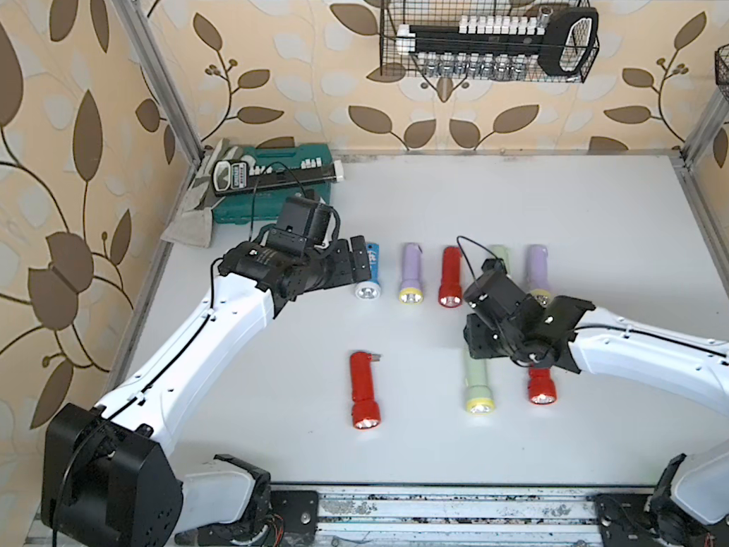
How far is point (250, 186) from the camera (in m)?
1.080
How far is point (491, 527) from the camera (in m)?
0.758
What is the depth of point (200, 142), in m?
1.251
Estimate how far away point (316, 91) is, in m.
1.129
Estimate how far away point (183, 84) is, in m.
1.115
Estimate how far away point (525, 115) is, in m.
1.179
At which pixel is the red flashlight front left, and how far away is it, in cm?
(366, 412), 83.6 cm
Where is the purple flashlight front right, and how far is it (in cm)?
(537, 257), 102.1 cm
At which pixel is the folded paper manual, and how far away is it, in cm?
(193, 226), 109.3 cm
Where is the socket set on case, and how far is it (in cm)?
(226, 177), 109.6 cm
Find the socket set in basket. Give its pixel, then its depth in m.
(563, 41), 0.849 m
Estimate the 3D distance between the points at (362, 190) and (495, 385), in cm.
54.7
